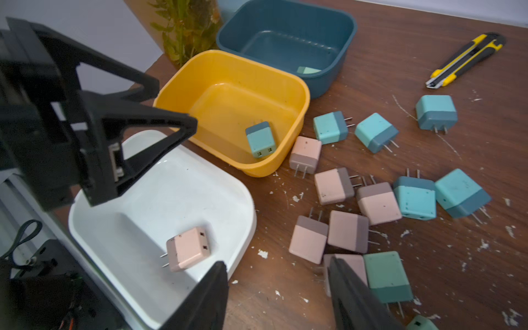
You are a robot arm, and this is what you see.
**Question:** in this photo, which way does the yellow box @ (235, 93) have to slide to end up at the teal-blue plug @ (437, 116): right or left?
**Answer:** right

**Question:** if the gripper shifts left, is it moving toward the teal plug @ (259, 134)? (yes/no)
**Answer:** yes

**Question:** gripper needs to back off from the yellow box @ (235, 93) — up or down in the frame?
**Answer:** down

